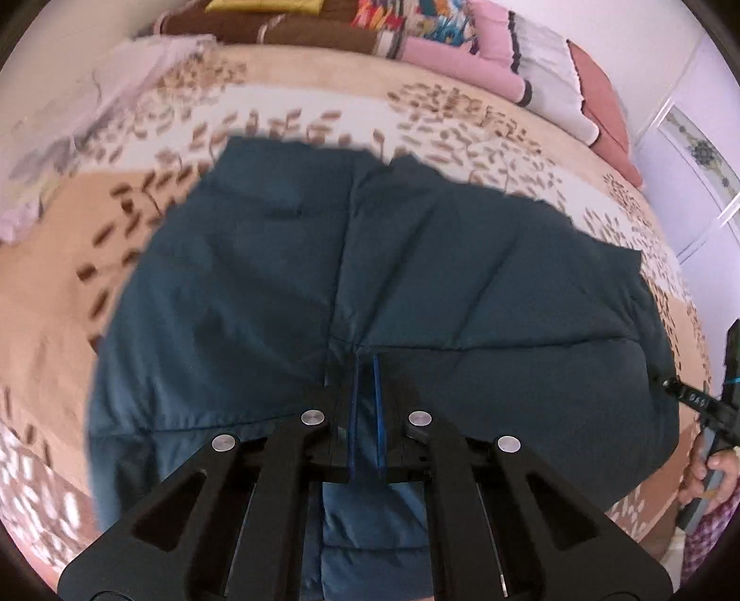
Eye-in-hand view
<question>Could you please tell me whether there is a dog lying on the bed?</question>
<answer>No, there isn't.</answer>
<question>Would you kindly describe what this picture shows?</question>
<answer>A dark teal padded garment or piece of fabric lies spread on a bed with a leaf-patterned cover, with a black gripper in front, folded textiles at the far end, and a hand holding another device at the right.</answer>
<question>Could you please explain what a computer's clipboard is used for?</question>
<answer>It temporarily stores copied or cut content so that it can be pasted elsewhere.</answer>
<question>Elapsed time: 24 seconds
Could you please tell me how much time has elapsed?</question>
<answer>24 seconds.</answer>
<question>From this vantage point, how far off is the large dark teal garment located at (x=370, y=256) in inches?</question>
<answer>Roughly 5.7 in</answer>
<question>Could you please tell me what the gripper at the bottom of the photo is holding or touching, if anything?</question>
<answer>Its jaws do not clearly hold anything, though they are right over the dark quilted fabric and may be touching it.</answer>
<question>the depth at the point at (x=384, y=512) in inches?</question>
<answer>Roughly 3.5 in</answer>
<question>Say how far the point at (x=207, y=242) is from the large dark teal garment located at (x=370, y=256). (in inches)</question>
<answer>Roughly 3.3 in</answer>
